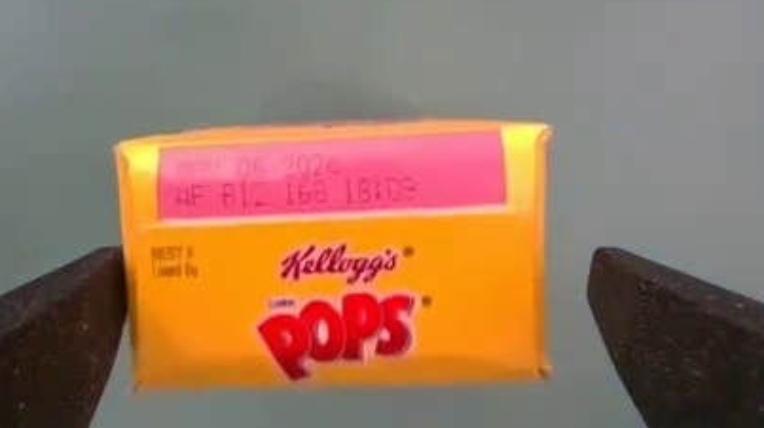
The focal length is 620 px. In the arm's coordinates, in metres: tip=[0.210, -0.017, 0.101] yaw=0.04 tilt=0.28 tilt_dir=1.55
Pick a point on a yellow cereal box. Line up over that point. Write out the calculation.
Yellow cereal box: pixel (332, 243)
Going straight down, the gripper lands at: (363, 274)
Offset right in the picture: about -0.006 m
Offset up in the picture: about 0.008 m
Picture right, in the arm's axes = (cos(yaw), sin(yaw)) = (cos(0.04), sin(0.04)) = (0.999, 0.040)
Picture up, in the arm's axes = (-sin(yaw), cos(yaw)) = (-0.040, 0.999)
Move = offset right * picture right + offset up * picture up = -0.006 * (0.999, 0.040) + 0.008 * (-0.040, 0.999) = (-0.006, 0.008) m
Goal = tip + move = (0.210, -0.017) + (-0.006, 0.008) = (0.204, -0.009) m
Length of the move = sqrt((-0.006)^2 + 0.008^2) = 0.010 m
Lined up already (within 0.02 m)? 0.010 < 0.02, so yes
